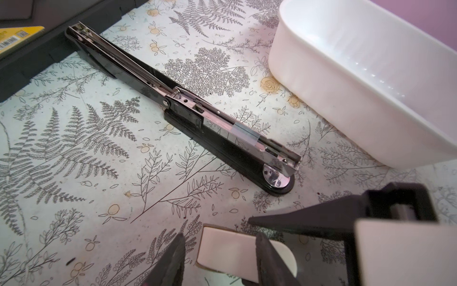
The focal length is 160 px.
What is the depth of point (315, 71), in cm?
17.7
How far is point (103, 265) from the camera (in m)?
0.121
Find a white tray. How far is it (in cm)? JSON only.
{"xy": [372, 73], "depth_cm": 25.1}
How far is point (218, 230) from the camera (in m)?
0.115
